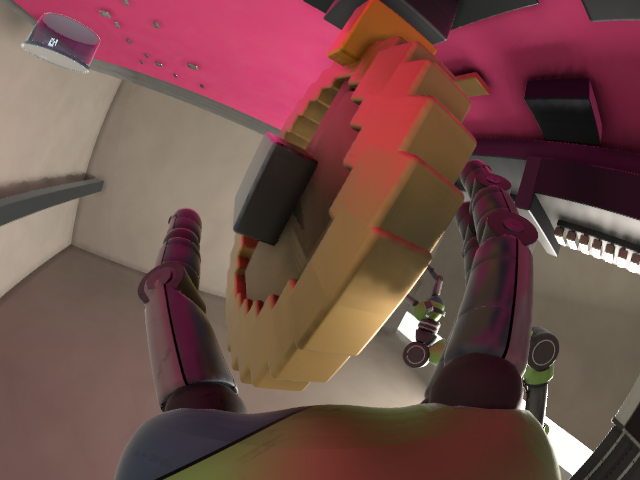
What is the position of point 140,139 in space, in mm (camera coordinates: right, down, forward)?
(-1114, -624, 1312)

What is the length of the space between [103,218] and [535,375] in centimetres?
219.9

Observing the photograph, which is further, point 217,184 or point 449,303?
point 449,303

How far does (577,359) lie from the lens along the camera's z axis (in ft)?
3.46

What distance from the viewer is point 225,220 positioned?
1.67 metres

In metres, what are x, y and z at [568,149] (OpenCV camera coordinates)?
(0.255, -0.093, 0.177)

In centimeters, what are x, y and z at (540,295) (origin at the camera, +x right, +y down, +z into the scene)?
(164.8, 41.5, 148.3)

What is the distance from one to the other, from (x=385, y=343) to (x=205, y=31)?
242.3 centimetres

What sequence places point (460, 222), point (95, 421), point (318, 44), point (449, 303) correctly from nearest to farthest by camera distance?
1. point (460, 222)
2. point (318, 44)
3. point (95, 421)
4. point (449, 303)

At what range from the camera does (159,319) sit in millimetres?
65

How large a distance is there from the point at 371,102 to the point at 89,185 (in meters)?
1.67

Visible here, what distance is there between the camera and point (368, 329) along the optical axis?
71 mm

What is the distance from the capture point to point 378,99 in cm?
7.3

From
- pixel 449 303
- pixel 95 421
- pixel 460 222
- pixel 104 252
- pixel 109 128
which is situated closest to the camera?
pixel 460 222

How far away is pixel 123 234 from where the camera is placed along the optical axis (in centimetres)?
141.7

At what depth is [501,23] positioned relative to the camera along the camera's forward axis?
0.363 feet

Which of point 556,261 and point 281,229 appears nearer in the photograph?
point 281,229

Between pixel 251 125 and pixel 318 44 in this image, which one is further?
pixel 251 125

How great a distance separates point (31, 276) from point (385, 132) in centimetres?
167.2

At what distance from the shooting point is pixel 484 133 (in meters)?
0.27

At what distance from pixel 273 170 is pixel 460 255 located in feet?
8.40

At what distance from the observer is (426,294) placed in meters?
2.48

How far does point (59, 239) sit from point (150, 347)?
1.85 meters
